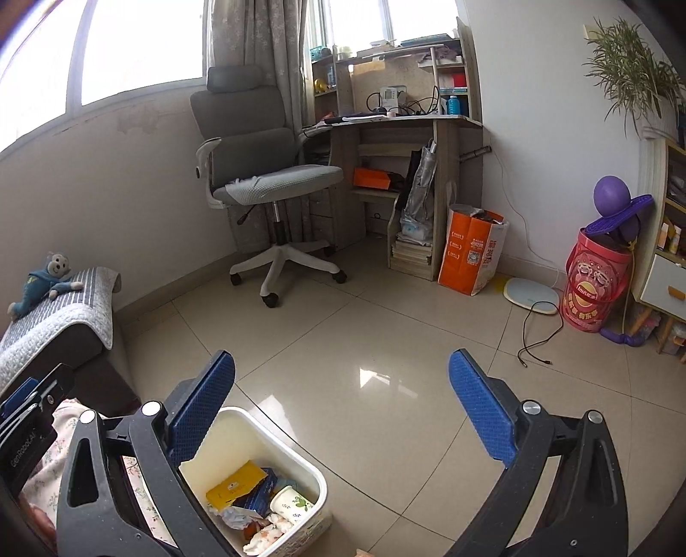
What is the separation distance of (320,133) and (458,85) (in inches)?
28.63

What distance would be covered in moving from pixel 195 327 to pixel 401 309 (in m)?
0.842

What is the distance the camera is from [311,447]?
21.14 inches

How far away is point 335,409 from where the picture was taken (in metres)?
0.634

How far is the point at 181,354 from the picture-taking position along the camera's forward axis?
0.829 m

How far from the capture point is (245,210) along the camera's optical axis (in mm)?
1227

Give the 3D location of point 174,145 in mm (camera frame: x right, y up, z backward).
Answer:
(-812, 650, -962)

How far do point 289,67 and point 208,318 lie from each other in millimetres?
1342

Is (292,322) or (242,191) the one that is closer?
(242,191)

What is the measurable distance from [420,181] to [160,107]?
125.0 cm

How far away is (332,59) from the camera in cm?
122.3

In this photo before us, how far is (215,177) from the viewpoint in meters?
1.016

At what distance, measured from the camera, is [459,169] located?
109.7 cm

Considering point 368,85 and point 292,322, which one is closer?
point 292,322

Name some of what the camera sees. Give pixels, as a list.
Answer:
- office chair (266, 171)

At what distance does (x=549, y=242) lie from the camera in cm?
91.2

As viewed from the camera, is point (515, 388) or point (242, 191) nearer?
point (515, 388)

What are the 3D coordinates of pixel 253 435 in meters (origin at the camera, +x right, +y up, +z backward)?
(-0.144, -0.249, -0.354)
